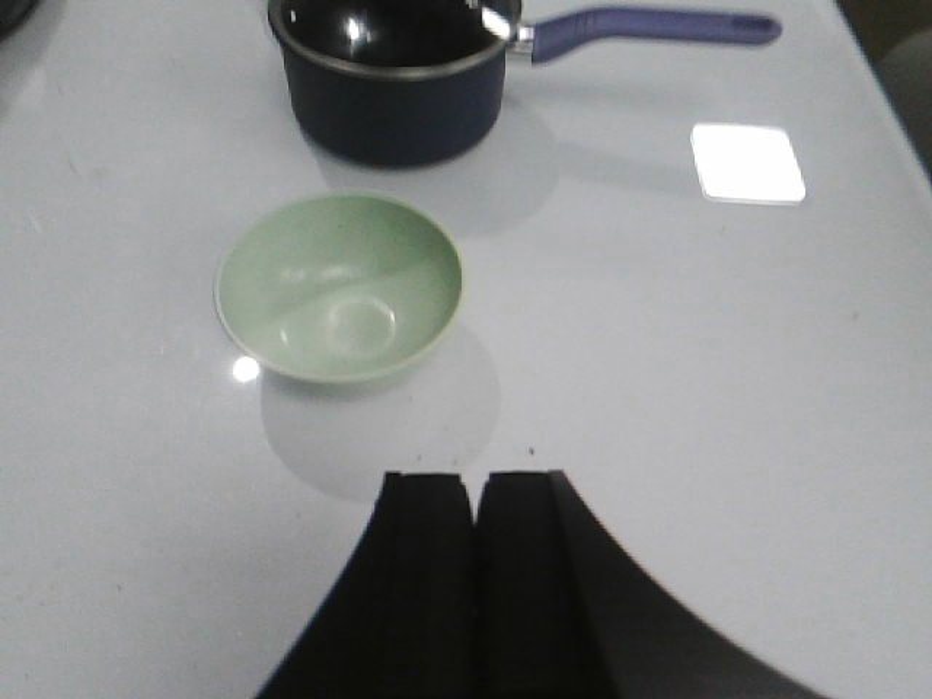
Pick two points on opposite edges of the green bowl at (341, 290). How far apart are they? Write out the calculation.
Actual size ≈ 13.5 cm
Edges: (216, 289), (460, 289)
Size in the image = 460 - 216 = 244 px
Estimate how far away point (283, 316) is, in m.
0.448
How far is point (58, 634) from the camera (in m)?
0.340
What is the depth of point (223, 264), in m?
0.398
